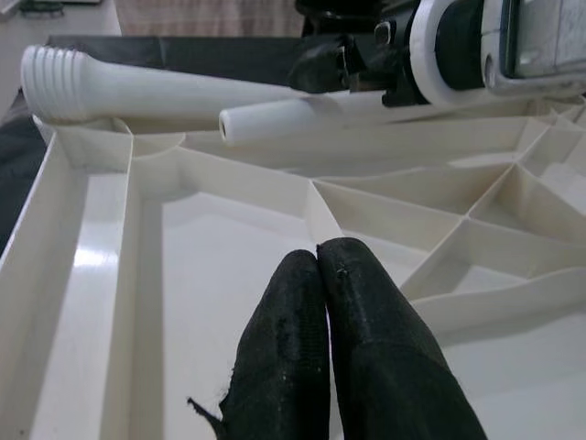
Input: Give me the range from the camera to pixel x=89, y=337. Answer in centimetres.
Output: 17.8 cm
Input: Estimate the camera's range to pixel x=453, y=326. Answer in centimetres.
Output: 20.5 cm
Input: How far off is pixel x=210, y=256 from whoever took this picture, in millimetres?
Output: 235 mm
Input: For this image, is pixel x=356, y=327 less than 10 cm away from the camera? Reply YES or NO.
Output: YES
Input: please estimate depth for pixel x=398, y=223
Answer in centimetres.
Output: 24.5 cm
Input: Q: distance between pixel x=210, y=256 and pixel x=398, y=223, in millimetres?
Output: 123 mm
